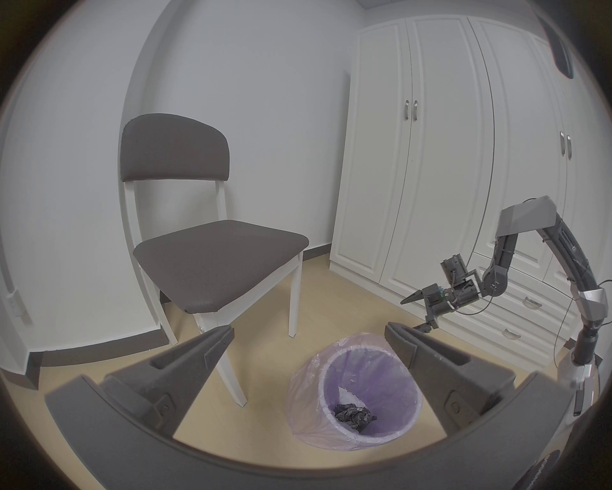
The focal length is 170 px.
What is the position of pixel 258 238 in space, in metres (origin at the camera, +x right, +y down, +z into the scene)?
(-0.125, -0.020, 0.429)

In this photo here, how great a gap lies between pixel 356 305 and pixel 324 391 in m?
0.661

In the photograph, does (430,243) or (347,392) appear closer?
(347,392)

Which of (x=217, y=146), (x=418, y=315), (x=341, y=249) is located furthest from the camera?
(x=341, y=249)

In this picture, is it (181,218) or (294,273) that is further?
(181,218)

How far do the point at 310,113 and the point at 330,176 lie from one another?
18.91 inches

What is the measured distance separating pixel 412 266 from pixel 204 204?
108.2 cm

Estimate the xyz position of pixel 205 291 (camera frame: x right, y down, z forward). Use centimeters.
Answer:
(-14.4, 6.5, 21.0)

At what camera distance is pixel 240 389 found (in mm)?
315

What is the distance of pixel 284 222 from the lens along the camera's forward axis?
1062 millimetres

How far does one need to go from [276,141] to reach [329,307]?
95.8 cm

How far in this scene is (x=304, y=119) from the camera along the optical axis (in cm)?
87.9

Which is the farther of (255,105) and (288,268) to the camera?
(255,105)

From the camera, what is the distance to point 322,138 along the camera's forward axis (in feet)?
3.362

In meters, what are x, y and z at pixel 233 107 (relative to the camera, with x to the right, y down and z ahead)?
(-0.349, -0.670, 0.606)

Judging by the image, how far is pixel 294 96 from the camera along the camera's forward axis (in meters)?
0.774

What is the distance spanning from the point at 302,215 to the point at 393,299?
0.808m

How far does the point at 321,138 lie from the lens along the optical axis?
3.351 ft

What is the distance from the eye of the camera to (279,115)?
30.47 inches

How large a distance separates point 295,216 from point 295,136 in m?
0.517

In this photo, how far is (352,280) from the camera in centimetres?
108.1

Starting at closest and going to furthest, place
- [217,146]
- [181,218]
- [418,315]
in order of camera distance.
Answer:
[217,146], [181,218], [418,315]

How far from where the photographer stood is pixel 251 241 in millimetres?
401
